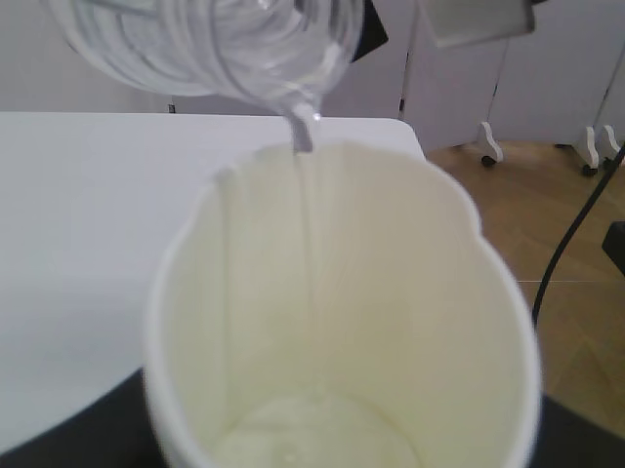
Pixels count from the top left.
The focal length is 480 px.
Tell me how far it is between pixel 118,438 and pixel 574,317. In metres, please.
around 1.421 metres

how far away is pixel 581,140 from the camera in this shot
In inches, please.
around 76.6 inches

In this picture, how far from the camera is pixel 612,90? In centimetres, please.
around 183.1 centimetres

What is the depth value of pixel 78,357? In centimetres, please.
around 27.6 centimetres

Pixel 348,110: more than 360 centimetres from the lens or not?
nope

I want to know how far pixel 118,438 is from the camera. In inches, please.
around 2.7 inches

